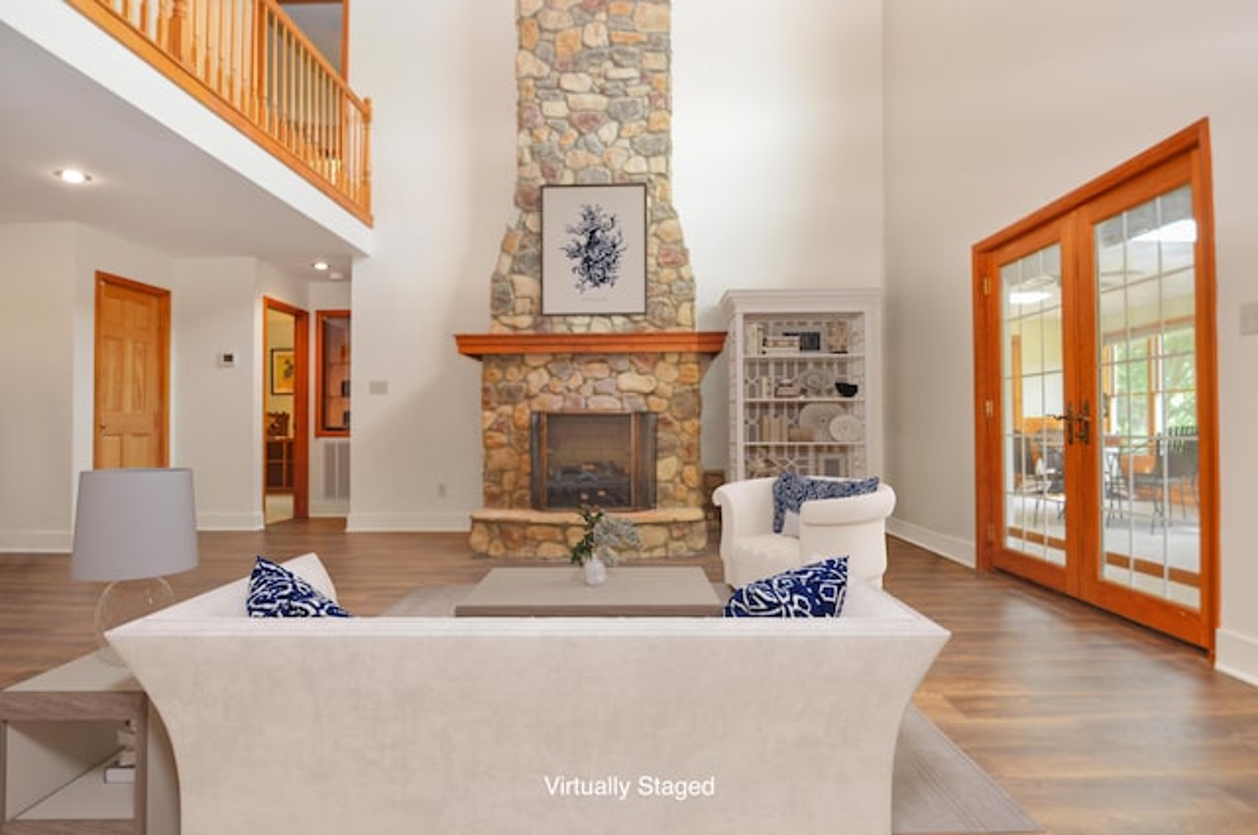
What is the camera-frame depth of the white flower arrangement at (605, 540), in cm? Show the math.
Opposite edges: (570, 546), (639, 546)
True span parallel to the image plane ≈ 28.2 cm
Apparent span = 639 − 570 = 69 px
Focal length ≈ 730 px
Distance = focal length × true span / apparent span = 730 × 28.2 / 69 = 298.3 cm
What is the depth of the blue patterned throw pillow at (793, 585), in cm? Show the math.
Opposite edges: (731, 593), (846, 593)
True span parallel to the image plane ≈ 24.1 cm
Apparent span = 846 − 731 = 115 px
Distance = focal length × true span / apparent span = 730 × 24.1 / 115 = 153.0 cm
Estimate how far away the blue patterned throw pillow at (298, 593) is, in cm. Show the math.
Opposite edges: (246, 611), (347, 611)
True span parallel to the image plane ≈ 20.7 cm
Apparent span = 347 − 246 = 101 px
Distance = focal length × true span / apparent span = 730 × 20.7 / 101 = 149.6 cm
